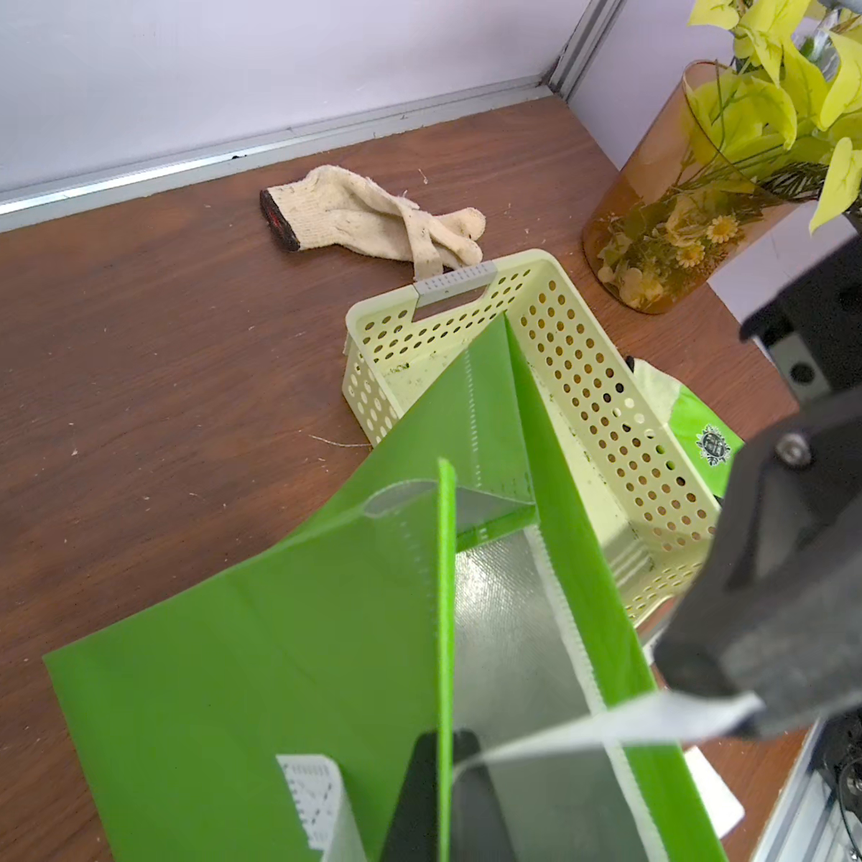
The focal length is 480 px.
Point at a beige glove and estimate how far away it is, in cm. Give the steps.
Position in the image: (333, 207)
Edge pixels: (261, 196), (478, 246)
Span in the image = √((478 − 261)² + (246 − 196)²) = 223 px
True span ≈ 20.7 cm
Depth = focal length × true span / span in the image = 480 × 20.7 / 223 = 44.6 cm
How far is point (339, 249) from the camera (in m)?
0.456
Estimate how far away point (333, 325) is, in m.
0.425
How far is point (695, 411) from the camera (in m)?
0.517
